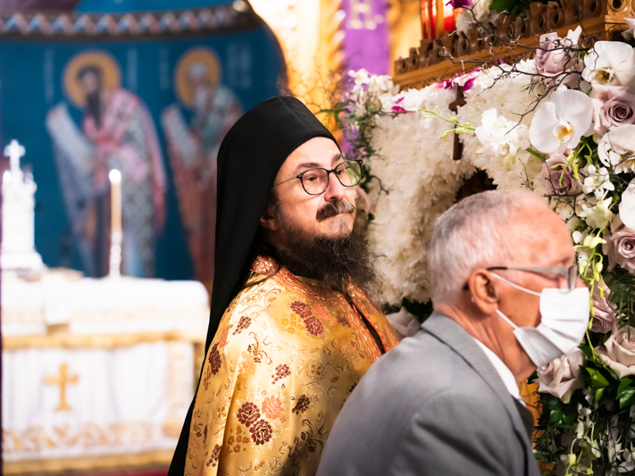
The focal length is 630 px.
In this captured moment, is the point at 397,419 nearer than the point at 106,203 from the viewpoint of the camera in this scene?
Yes

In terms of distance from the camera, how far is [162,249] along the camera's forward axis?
18.3ft

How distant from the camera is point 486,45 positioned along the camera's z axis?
6.35ft

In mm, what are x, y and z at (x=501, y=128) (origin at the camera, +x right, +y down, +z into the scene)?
(468, -279, 1606)

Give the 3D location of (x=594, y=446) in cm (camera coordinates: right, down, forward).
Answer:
(66, 50, 151)

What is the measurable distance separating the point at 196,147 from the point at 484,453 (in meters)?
4.82

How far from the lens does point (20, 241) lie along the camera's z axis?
4942mm

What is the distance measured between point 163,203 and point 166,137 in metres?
0.58

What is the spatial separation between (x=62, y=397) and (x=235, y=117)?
266cm

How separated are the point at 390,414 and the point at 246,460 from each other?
1.93ft

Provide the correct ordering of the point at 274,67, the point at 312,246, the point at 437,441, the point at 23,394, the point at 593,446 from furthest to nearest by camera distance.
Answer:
1. the point at 274,67
2. the point at 23,394
3. the point at 312,246
4. the point at 593,446
5. the point at 437,441

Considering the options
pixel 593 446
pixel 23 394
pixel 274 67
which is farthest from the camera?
pixel 274 67

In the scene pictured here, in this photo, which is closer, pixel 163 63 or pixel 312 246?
pixel 312 246

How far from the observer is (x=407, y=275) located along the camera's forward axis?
2.36 m

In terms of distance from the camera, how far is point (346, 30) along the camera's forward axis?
4.40 metres

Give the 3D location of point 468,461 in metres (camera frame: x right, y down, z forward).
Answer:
(0.26, 0.39, 1.10)

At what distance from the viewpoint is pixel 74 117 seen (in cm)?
551

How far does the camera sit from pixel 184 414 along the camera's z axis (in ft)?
14.7

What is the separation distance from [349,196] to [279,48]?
3.18 m

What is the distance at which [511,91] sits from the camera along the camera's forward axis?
67.7 inches

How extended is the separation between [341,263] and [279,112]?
1.67ft

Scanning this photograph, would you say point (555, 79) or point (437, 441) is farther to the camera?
point (555, 79)

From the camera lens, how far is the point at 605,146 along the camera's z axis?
1437 mm
